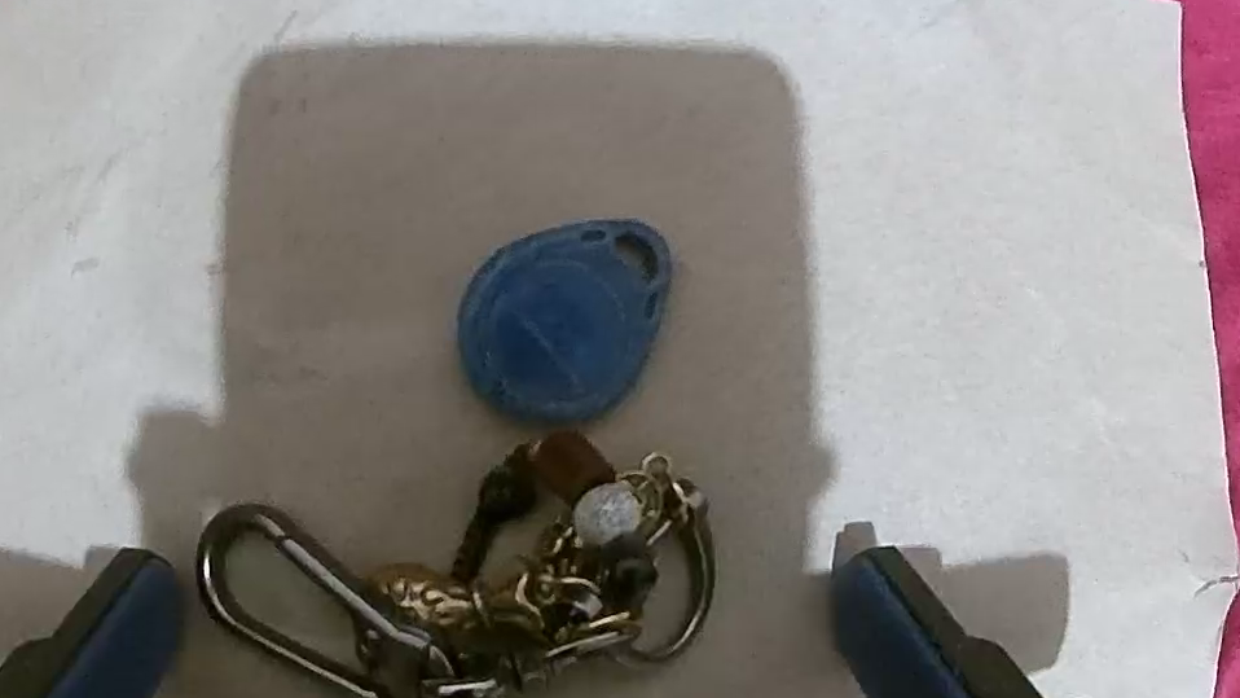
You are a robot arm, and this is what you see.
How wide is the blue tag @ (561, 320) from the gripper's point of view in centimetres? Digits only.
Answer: 3
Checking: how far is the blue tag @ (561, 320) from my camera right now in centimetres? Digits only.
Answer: 11
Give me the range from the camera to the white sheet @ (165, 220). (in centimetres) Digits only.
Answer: 12
